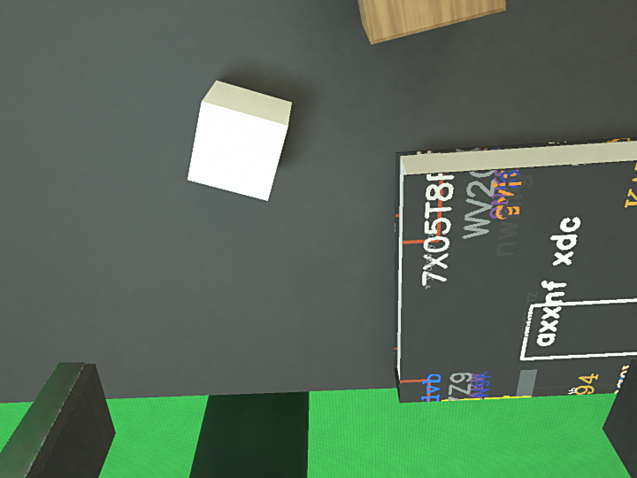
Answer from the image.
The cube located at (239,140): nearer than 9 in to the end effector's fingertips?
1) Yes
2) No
1)

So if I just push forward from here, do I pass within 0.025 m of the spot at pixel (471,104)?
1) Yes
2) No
2)

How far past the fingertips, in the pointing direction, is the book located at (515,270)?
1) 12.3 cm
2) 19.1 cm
1)

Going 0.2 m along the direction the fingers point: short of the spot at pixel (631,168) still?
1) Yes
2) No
2)

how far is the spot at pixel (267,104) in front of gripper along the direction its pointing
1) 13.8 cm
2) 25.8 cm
1)

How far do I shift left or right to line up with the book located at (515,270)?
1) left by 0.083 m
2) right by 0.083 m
2)

